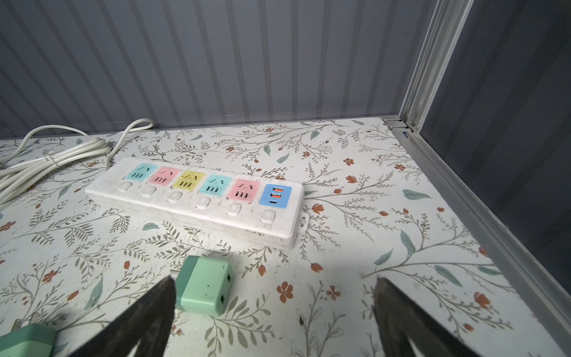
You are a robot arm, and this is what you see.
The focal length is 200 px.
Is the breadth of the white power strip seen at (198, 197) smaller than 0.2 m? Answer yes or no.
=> yes
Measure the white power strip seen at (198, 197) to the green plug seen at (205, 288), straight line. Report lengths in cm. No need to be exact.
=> about 11 cm
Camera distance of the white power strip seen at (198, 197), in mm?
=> about 256 mm
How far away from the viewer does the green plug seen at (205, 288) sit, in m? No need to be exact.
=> about 0.18 m
